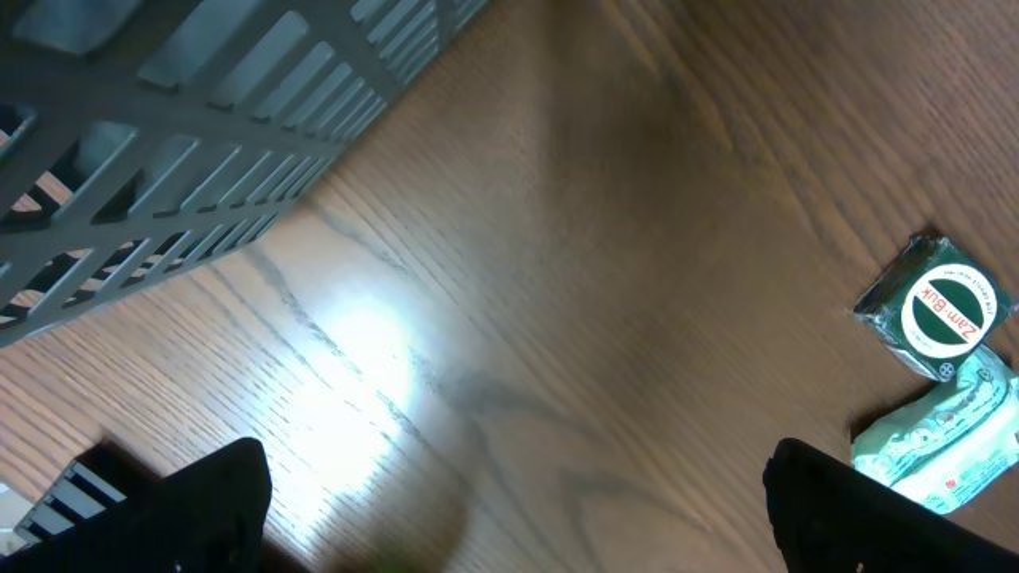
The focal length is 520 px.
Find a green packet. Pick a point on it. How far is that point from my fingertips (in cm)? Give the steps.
Where the fingertips would meet: at (508, 470), depth ≈ 9.5 cm
Green packet: at (935, 303), depth ≈ 29.7 cm
Ahead = object depth - fingertip depth = 29.7 - 9.5 = 20.2 cm
Right of the fingertips ≈ 24.6 cm
Down from the fingertips ≈ -2.5 cm
Straight-line distance = sqrt(ahead^2 + right^2 + down^2) = sqrt(20.2^2 + 24.6^2 + (-2.5)^2) = 31.9 cm
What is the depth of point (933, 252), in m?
0.297
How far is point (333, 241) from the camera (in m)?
0.301
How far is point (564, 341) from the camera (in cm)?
31.7
